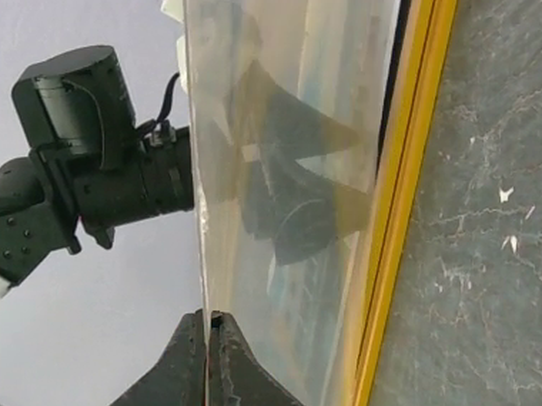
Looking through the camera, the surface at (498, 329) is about 11.7 inches away.
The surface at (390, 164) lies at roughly 16.2 inches from the camera.
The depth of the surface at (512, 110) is 12.0 inches.
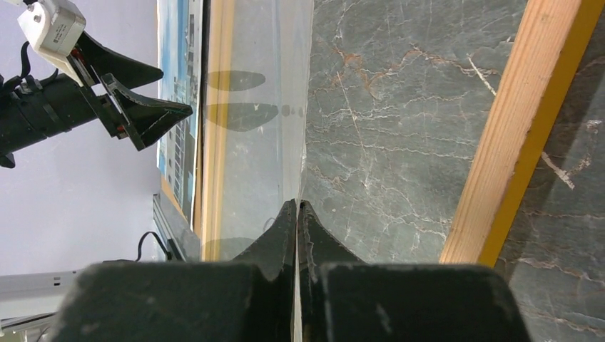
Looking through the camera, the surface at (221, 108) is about 15.1 inches away.
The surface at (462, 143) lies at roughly 5.7 inches from the camera.
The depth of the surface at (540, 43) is 4.0 inches.
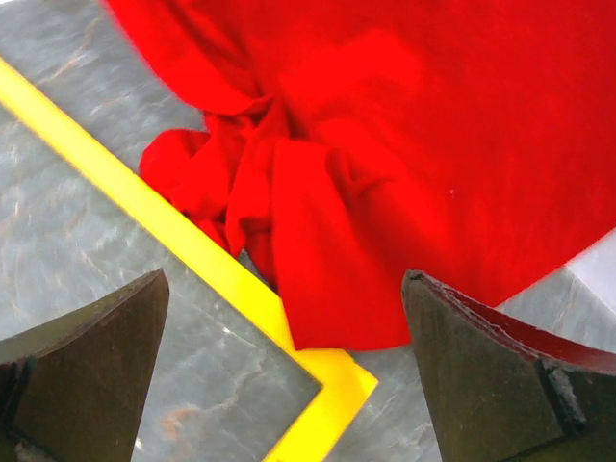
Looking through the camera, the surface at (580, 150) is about 7.2 inches away.
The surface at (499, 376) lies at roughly 3.3 inches from the camera.
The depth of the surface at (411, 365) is 9.2 inches.
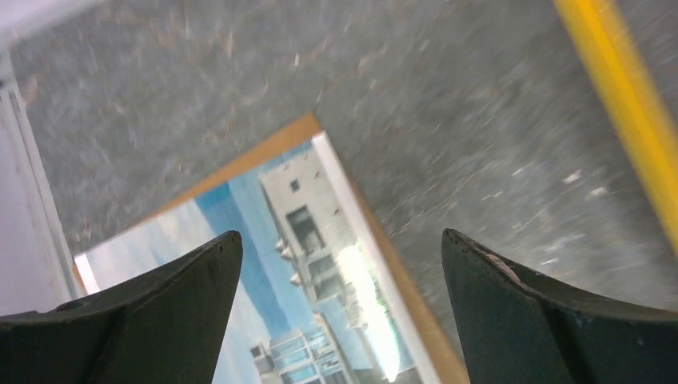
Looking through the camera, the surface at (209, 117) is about 13.8 inches away.
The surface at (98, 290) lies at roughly 14.3 inches from the camera.
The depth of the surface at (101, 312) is 2.5 inches.
